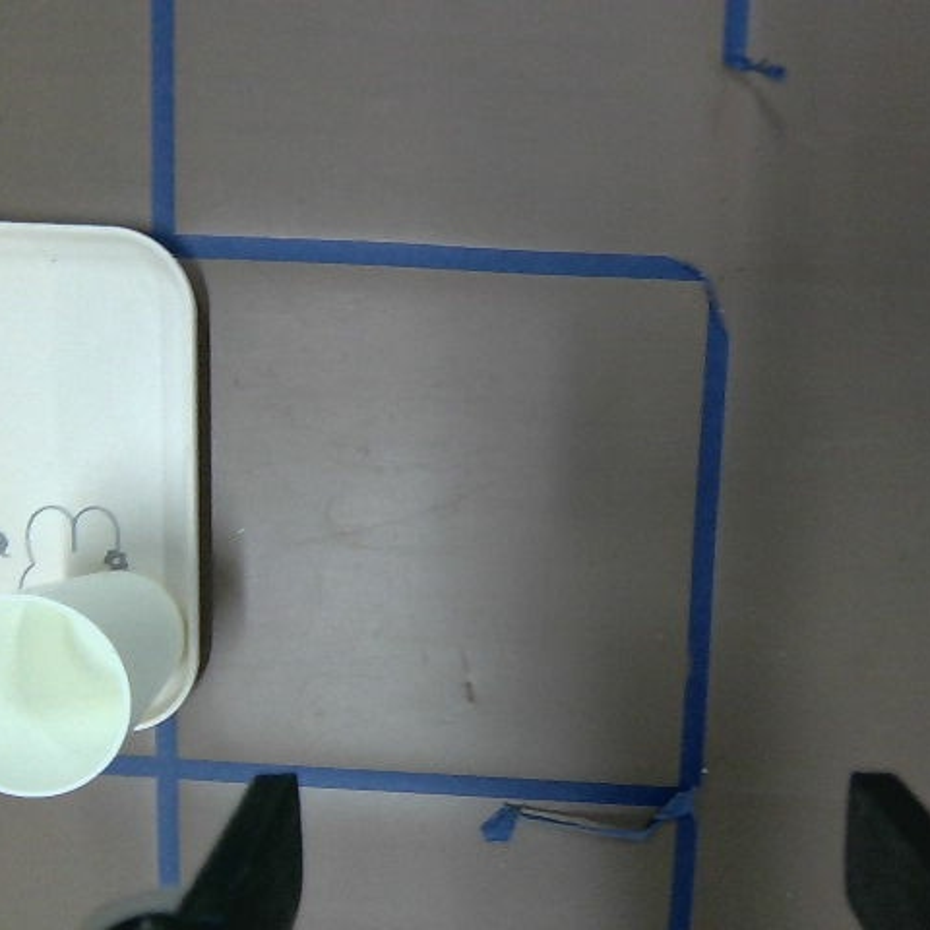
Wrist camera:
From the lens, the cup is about 15.4 inches away.
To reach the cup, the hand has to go left.
